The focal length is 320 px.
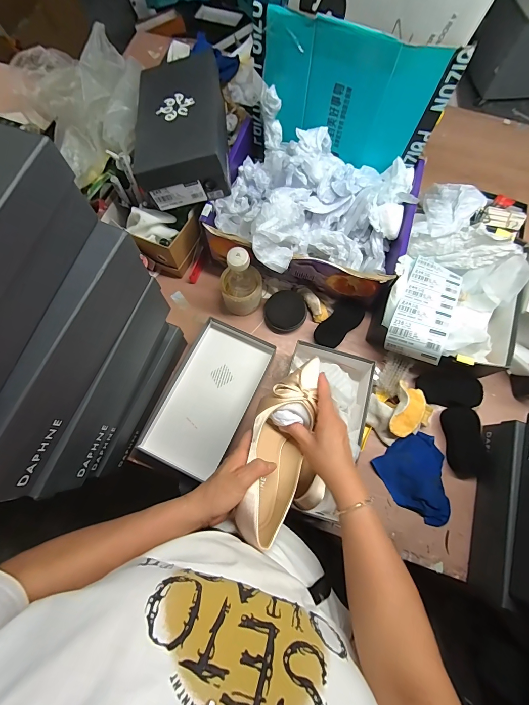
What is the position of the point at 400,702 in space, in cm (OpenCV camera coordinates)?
(12.3, 31.5, 28.5)

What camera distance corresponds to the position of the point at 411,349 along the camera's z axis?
0.60 metres

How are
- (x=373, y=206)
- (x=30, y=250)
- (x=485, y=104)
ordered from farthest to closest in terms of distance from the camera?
(x=485, y=104) → (x=373, y=206) → (x=30, y=250)

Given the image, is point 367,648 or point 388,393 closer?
point 367,648

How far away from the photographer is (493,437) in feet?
2.01

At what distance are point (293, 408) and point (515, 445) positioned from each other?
1.383 feet

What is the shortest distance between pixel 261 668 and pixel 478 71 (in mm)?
2528

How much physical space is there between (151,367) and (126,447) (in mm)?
159

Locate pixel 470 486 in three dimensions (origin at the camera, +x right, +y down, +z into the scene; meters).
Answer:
(0.402, 0.261, 0.618)

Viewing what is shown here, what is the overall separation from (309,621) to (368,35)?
2.510 feet

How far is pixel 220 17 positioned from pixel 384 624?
299.7cm

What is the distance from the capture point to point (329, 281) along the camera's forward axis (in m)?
0.66

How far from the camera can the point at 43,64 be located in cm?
72.7

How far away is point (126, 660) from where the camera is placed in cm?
19.1

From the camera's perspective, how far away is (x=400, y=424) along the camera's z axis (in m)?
0.61

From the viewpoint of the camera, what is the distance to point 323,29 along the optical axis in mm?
514

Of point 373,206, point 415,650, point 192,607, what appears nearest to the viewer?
point 192,607

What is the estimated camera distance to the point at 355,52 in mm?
523

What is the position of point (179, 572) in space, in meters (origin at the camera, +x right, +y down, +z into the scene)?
(-0.070, 0.182, 0.262)

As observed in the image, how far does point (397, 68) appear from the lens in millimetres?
520

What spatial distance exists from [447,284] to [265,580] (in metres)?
0.62

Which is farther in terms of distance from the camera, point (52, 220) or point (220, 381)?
point (220, 381)

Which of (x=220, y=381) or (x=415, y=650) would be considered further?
(x=220, y=381)
